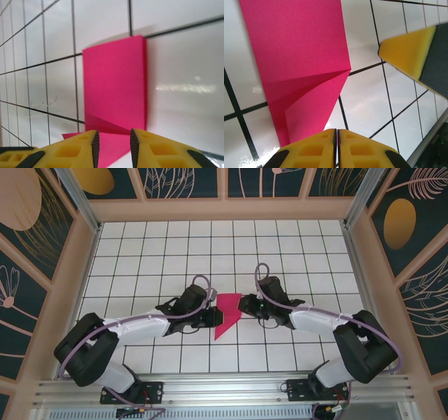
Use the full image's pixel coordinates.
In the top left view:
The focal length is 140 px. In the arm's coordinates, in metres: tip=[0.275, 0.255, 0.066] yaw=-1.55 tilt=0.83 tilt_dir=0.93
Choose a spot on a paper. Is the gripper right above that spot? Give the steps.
Paper: at (115, 87)
Going straight down, the gripper lands at: (151, 120)
Error right in the image: about -0.039 m
Error up in the image: about 0.033 m
Image right, in the arm's axes = (cos(yaw), sin(yaw)) = (cos(-1.55), sin(-1.55)) = (0.021, -1.000)
Image up, in the arm's axes = (-sin(yaw), cos(yaw)) = (1.000, 0.021)
Move = error right * image right + error up * image up = -0.039 * (0.021, -1.000) + 0.033 * (1.000, 0.021) = (0.032, 0.040) m
New position = tip + move = (0.275, 0.255) + (0.032, 0.040) = (0.307, 0.295) m
Distance to move = sqrt(0.032^2 + 0.040^2) = 0.051 m
Lined up (within 0.02 m)? 0.051 >= 0.02, so no
